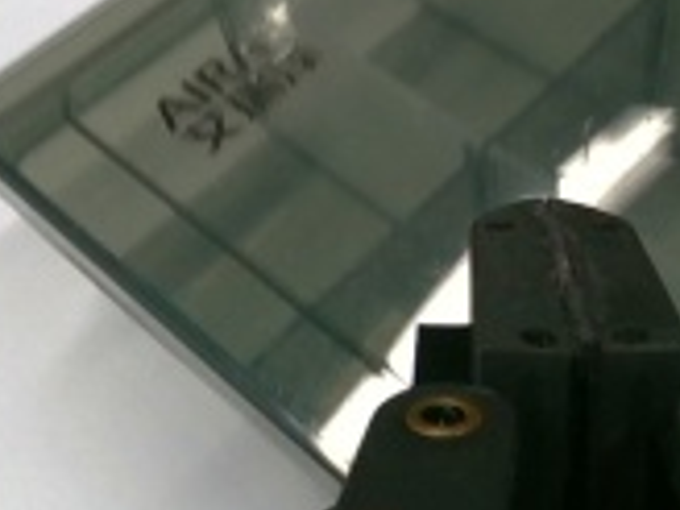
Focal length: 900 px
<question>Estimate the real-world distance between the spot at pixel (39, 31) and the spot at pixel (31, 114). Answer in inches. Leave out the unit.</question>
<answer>3.6</answer>
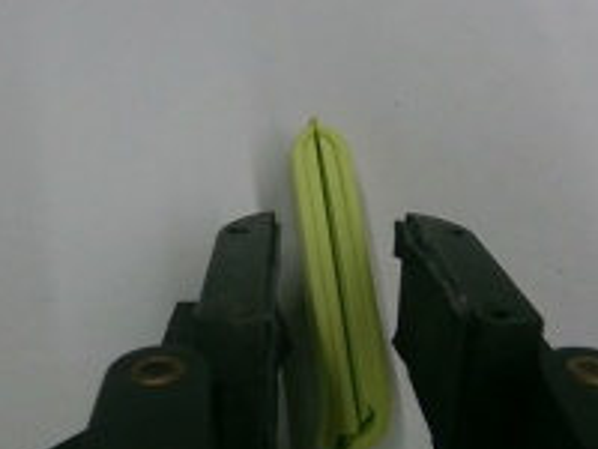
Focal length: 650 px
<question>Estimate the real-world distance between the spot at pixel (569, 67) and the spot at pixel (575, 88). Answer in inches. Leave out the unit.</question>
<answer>0.2</answer>
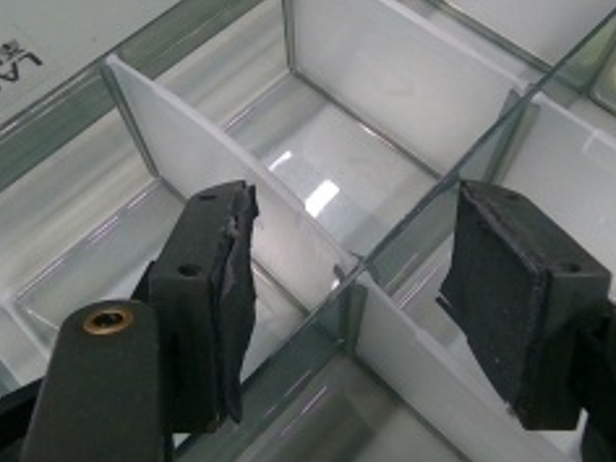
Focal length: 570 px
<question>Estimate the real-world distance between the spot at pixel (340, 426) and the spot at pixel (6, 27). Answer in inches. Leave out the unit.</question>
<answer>6.0</answer>
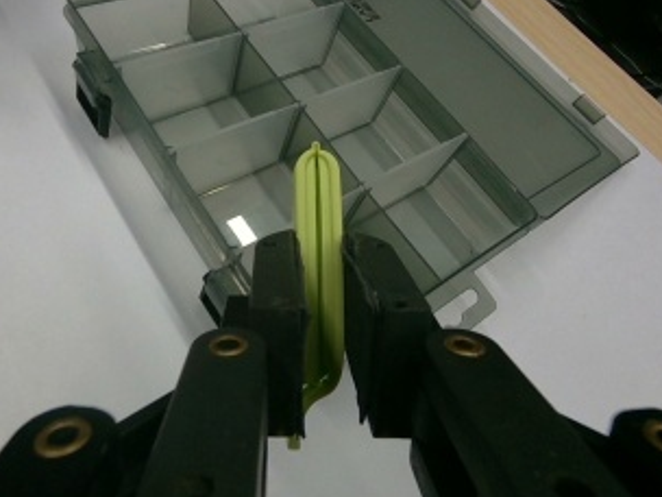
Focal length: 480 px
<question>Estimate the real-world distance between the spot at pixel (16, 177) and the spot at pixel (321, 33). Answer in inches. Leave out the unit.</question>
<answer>6.7</answer>
